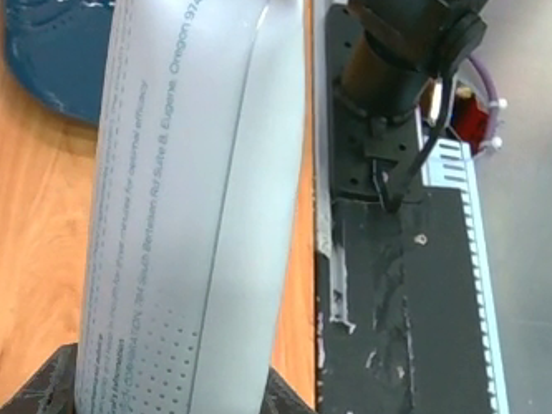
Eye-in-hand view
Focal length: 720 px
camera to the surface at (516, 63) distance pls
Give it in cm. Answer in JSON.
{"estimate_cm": 68.5}
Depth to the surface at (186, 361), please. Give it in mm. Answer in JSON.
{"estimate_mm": 89}
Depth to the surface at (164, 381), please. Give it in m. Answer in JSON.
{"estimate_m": 0.090}
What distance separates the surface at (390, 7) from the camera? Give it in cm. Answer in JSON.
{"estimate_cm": 49.5}
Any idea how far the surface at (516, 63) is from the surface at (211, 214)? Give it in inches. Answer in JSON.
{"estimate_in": 25.7}
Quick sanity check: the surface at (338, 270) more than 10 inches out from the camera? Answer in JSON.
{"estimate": true}
